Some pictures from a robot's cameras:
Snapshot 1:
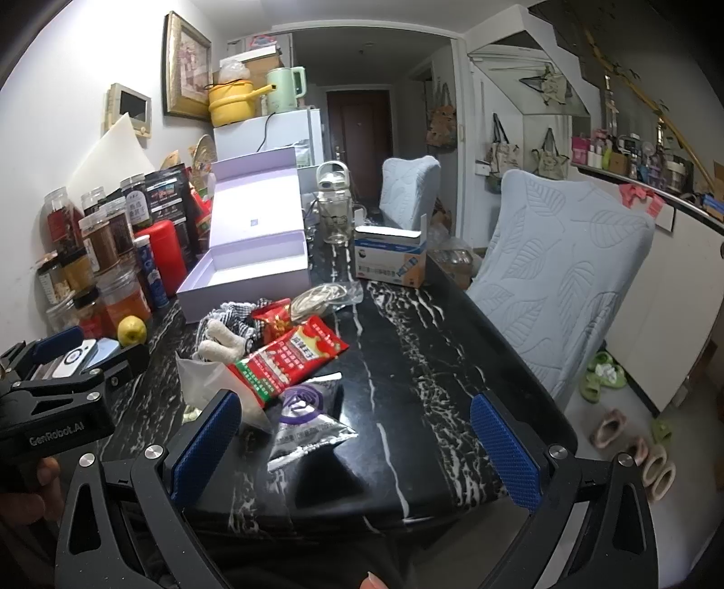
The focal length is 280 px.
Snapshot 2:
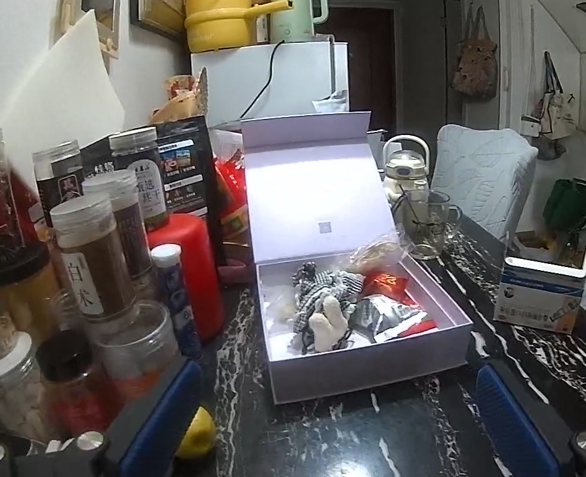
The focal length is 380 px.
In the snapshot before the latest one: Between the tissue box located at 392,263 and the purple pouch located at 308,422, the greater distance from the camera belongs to the tissue box.
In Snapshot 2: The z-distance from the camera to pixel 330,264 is 0.558 metres.
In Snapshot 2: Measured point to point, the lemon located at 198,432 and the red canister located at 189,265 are 0.202 metres apart.
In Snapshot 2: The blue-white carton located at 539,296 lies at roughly 0.409 metres from the camera.
